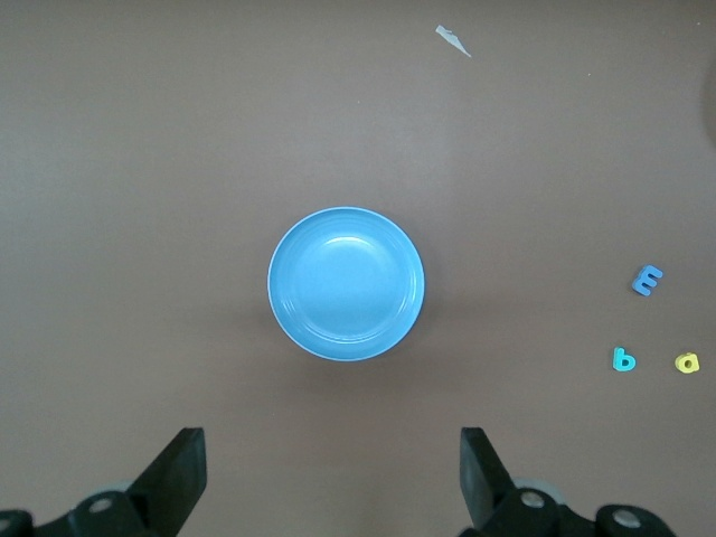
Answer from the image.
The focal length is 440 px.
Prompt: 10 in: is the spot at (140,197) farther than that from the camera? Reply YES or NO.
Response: YES

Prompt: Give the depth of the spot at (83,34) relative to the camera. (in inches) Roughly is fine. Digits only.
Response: 21

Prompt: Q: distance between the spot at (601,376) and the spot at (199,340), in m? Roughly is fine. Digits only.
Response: 0.54

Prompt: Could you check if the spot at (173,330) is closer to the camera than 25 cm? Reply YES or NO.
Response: NO

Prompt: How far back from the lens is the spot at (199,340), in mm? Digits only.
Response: 586

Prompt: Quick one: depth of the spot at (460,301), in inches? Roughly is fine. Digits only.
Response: 22

